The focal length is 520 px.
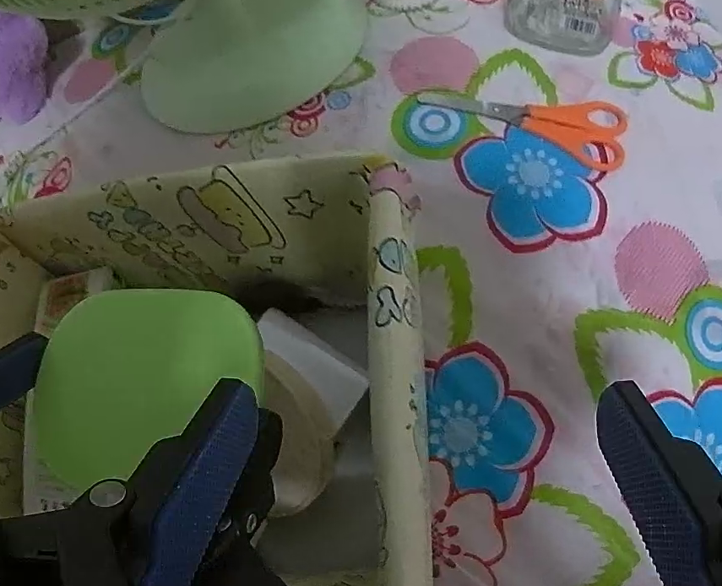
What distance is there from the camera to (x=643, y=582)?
178mm

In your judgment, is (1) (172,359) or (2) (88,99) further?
(2) (88,99)

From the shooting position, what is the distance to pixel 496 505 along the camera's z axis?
20.6 cm

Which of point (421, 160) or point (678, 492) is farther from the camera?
point (421, 160)

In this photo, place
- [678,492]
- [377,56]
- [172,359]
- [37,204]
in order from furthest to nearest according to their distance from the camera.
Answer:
[377,56] > [37,204] > [172,359] > [678,492]

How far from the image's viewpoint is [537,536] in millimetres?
197

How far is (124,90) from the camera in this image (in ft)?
1.165

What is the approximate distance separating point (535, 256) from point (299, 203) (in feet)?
0.413

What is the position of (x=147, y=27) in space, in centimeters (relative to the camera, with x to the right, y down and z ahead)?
(-19.6, -22.6, 38.8)

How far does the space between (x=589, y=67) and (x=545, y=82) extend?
0.035 m

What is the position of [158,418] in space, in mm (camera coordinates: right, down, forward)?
(-62, 38, 146)

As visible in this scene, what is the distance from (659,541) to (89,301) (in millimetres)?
184

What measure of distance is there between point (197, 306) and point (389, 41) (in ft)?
0.816

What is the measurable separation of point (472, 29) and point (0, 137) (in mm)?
413

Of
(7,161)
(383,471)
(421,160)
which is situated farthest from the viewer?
(7,161)

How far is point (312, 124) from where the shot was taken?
30.4cm

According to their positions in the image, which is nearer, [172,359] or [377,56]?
[172,359]

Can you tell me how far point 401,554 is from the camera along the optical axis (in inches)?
4.67

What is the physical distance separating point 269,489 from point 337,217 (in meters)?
0.106

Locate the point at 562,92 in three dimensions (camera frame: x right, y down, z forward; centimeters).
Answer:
(12.2, -12.3, 28.5)

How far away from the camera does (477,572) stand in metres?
0.196

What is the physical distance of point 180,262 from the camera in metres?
0.220

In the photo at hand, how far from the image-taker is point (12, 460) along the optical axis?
0.634 feet
